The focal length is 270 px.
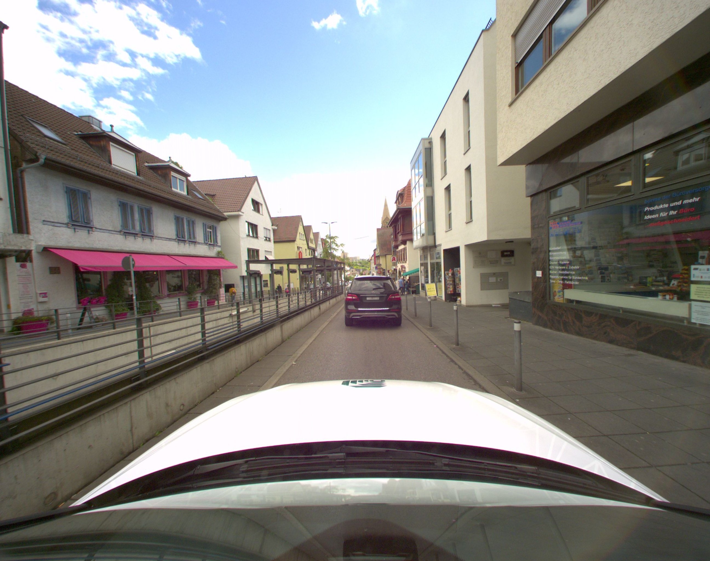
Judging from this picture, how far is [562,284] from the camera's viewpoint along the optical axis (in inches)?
263

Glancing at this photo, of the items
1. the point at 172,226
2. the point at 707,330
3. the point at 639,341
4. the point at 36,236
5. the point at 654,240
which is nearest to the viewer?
the point at 707,330

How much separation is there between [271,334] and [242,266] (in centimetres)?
2173

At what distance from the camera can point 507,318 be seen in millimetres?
8601

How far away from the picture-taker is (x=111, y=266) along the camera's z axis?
11391 mm

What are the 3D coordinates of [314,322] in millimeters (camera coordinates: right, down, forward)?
(-1672, 1577, 9744)

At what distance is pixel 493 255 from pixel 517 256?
1115mm

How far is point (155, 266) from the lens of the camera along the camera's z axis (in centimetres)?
1372

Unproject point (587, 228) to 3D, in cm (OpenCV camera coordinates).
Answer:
(578, -127, 675)

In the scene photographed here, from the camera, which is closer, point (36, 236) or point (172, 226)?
point (36, 236)

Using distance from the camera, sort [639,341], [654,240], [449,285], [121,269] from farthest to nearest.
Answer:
[449,285]
[121,269]
[654,240]
[639,341]

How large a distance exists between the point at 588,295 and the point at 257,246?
1131 inches

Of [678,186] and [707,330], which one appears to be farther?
[678,186]

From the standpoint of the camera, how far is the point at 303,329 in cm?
838

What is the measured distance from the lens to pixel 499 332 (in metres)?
6.73

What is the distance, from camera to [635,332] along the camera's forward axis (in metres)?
4.63

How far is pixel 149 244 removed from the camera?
49.7 ft

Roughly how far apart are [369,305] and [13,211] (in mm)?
12880

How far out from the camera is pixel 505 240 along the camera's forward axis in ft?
37.1

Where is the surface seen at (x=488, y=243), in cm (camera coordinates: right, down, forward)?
(606, -164, 1251)

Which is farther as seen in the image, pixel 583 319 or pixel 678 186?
pixel 583 319

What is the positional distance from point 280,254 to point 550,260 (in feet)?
141

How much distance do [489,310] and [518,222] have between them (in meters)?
3.58
